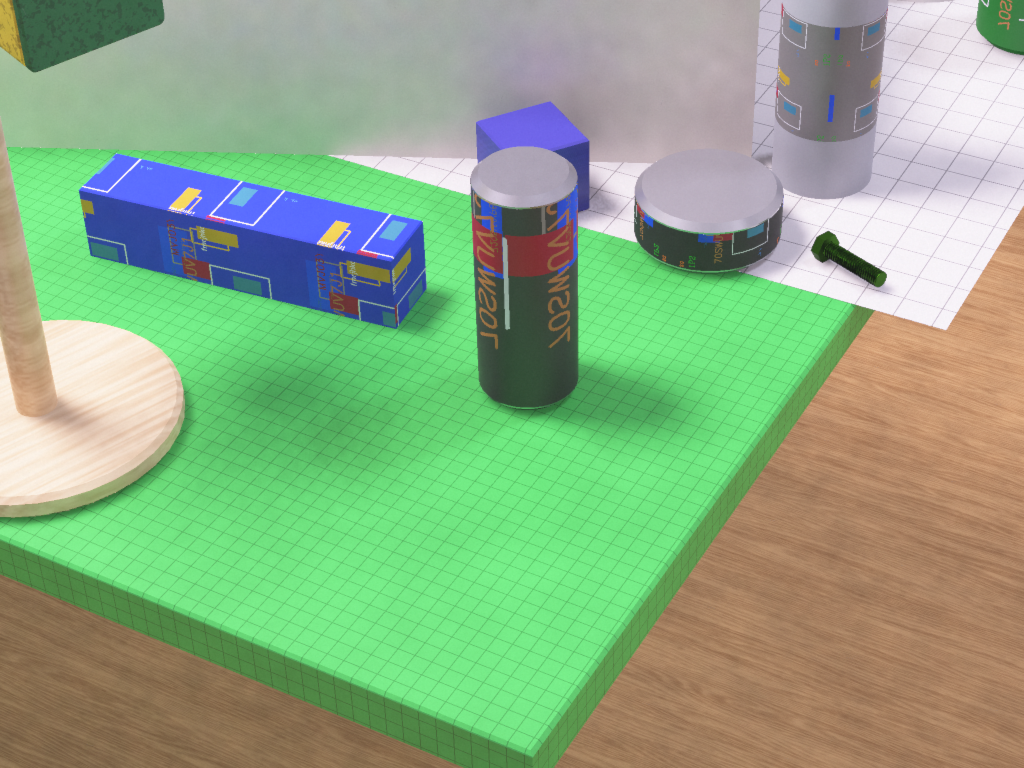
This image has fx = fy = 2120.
the box at pixel column 256, row 239 z-depth (cm)	116.6
the can at pixel column 526, row 276 / the box at pixel column 256, row 239 distance (cm)	19.0
the can at pixel column 526, row 276 observed depth (cm)	104.9
point-to-point distance the bolt at pixel column 846, row 259–the surface at column 550, row 604 (cm)	31.1
the surface at column 897, row 59 depth (from camera) (cm)	138.0
closer: the surface at column 550, row 604 or the surface at column 643, row 83	surface at column 550, row 604
